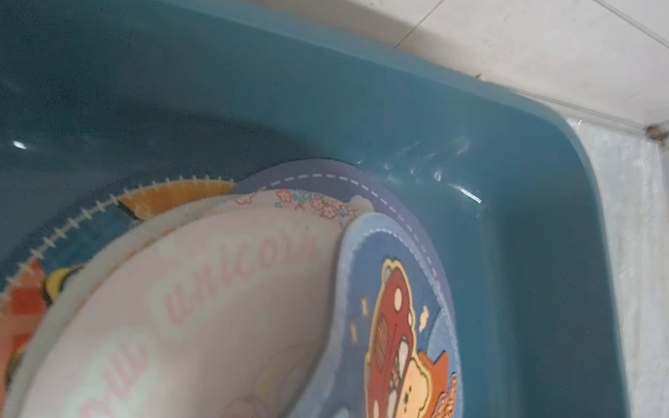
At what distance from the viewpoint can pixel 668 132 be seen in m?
0.488

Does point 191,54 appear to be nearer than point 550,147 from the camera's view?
Yes

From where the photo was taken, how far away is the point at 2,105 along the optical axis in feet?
0.418

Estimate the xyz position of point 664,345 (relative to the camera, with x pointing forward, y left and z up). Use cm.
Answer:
(38.1, -34.4, -13.4)

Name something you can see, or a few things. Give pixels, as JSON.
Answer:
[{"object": "blue cartoon coaster", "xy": [383, 366]}, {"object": "pink coaster", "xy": [153, 366]}]

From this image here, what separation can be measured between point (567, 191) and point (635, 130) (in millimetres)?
317

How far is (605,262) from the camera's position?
199 millimetres

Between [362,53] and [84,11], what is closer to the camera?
[84,11]

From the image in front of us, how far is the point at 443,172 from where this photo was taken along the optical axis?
0.233 meters

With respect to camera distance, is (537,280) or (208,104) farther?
(537,280)

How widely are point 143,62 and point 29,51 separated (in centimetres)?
3.1

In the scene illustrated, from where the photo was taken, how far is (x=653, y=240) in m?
0.406

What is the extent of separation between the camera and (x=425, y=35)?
0.833ft

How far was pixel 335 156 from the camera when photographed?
0.653 feet

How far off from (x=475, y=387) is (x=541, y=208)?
0.358 ft

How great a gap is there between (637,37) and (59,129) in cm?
37.0

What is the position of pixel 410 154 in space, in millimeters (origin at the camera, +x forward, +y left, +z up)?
(210, -42, 27)

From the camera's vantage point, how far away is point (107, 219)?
0.463ft
